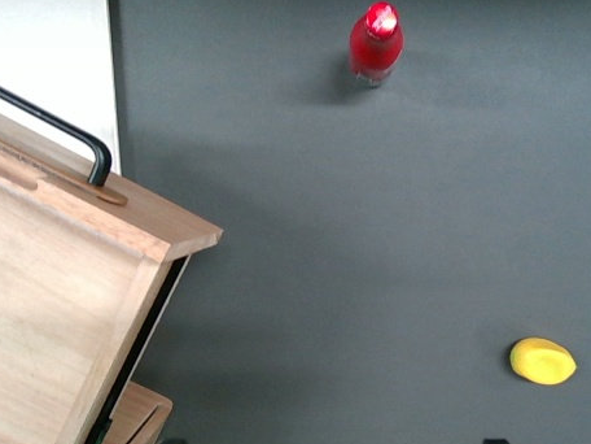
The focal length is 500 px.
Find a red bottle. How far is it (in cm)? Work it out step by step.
Position in the image: (376, 43)
Endpoints: (352, 29), (401, 53)
Span in the image = sqrt((401 - 352)^2 + (53 - 29)^2) = 55 px
Real span: about 5.2 cm
Depth = focal length * real span / span in the image = 500 * 5.2 / 55 = 47.3 cm
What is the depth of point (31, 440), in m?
0.447
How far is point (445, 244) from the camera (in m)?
0.644
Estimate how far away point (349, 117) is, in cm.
60.7
